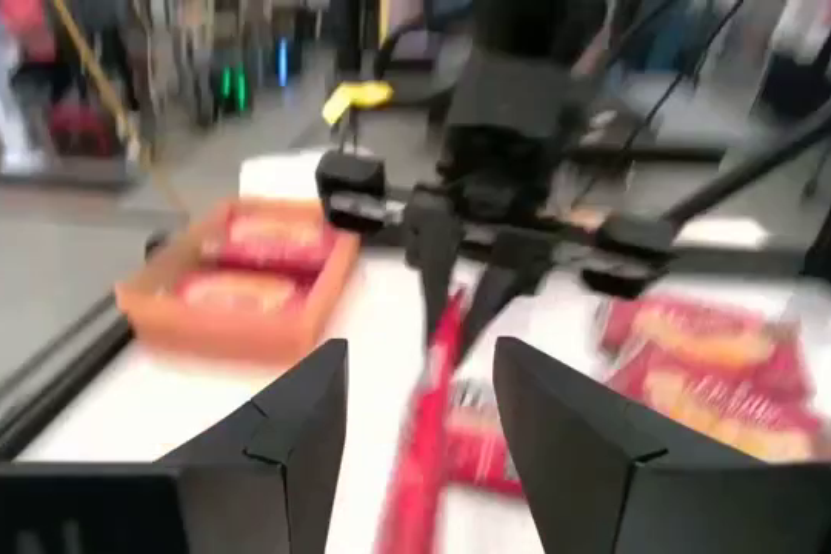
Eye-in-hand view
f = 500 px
Give the along-axis distance from the fingertip plane to the red popcorn bag seen at (768, 428). In inches, please. 8.3 inches
Shift needed to aim at the red popcorn bag seen at (768, 428), excluding any forward motion? In inches, please. Right by 10.9 inches and down by 6.7 inches
With 20 inches more along my pointing direction, would I still be short of the orange tray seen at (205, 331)? Answer yes or no. No
lateral delta fingertips to the orange tray
In inches, please. Left by 6.6 inches
